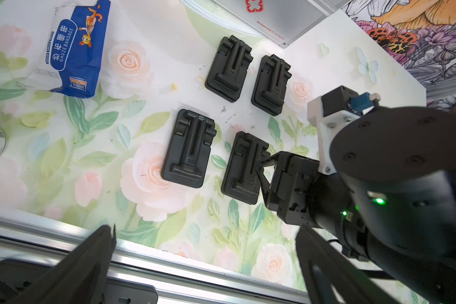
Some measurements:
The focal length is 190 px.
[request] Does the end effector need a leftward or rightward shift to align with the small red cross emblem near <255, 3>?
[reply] Confirmed: right.
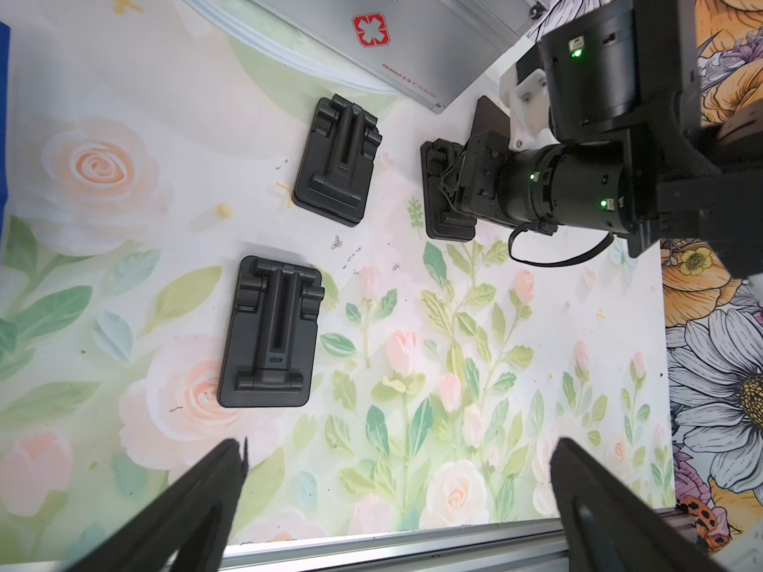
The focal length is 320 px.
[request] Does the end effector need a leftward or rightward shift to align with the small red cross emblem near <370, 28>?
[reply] Confirmed: left.
